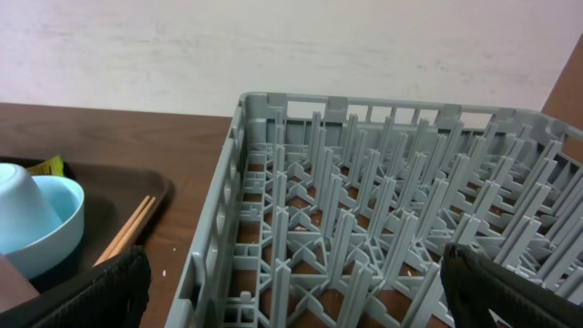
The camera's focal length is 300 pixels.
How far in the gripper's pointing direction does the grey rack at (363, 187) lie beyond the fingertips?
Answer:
23.7 centimeters
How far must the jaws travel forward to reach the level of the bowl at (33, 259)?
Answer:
11.9 centimeters
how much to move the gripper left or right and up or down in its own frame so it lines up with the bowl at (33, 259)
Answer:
21.8 centimeters to the left; 10.6 centimeters down
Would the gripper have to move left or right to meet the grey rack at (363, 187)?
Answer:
right
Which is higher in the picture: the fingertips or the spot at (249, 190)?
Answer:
the spot at (249, 190)
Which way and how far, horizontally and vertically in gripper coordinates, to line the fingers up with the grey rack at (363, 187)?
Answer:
8.7 centimeters to the right; 10.2 centimeters down
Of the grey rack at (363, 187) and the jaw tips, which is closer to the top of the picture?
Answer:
the grey rack at (363, 187)
